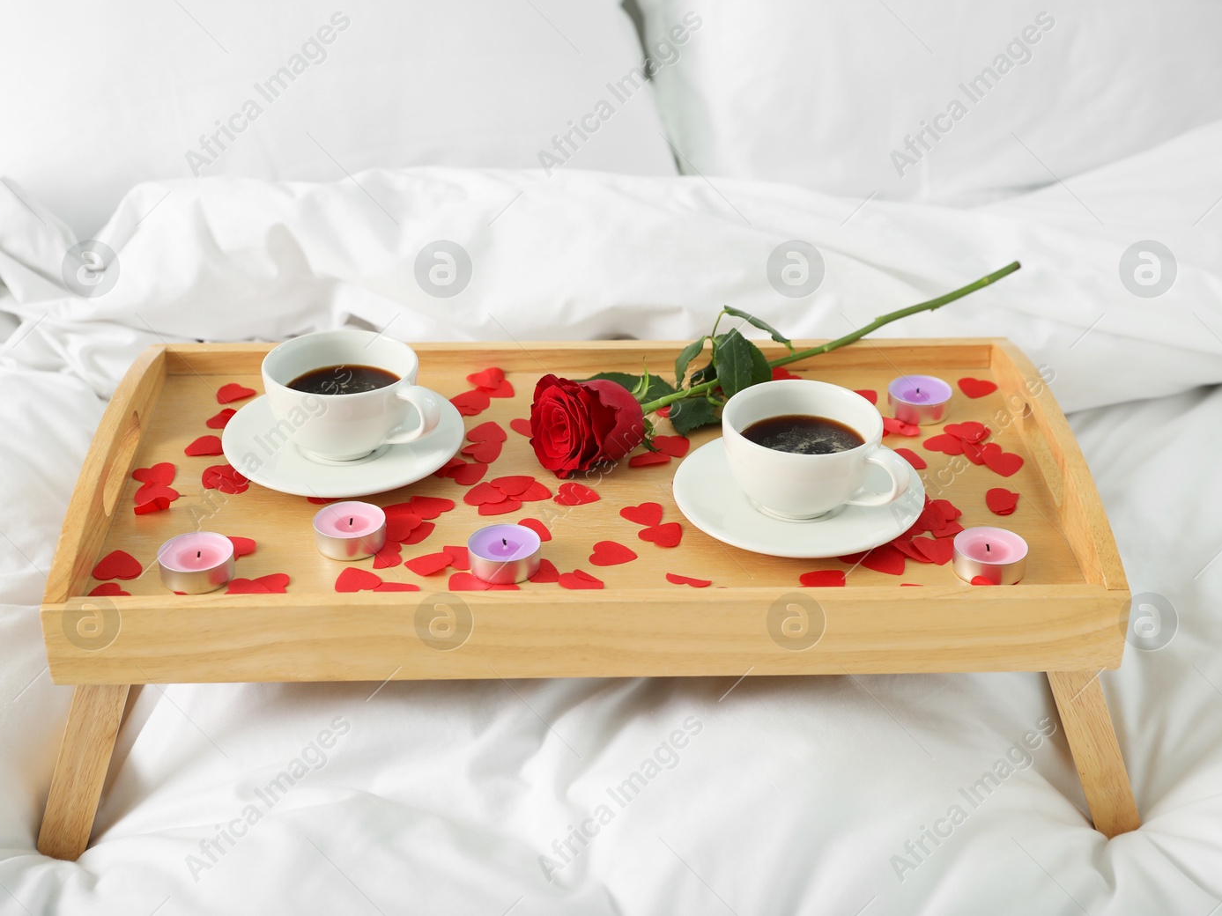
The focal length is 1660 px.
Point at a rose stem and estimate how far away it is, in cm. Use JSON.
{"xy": [849, 337], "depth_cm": 100.4}
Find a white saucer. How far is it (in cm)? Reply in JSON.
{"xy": [775, 535], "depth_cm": 84.6}
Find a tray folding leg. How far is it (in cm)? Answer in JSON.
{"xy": [81, 770], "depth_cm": 82.9}
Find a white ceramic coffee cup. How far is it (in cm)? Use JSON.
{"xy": [803, 469], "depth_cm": 82.9}
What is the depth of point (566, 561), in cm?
84.7
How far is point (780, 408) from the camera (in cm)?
89.3
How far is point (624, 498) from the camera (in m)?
0.901
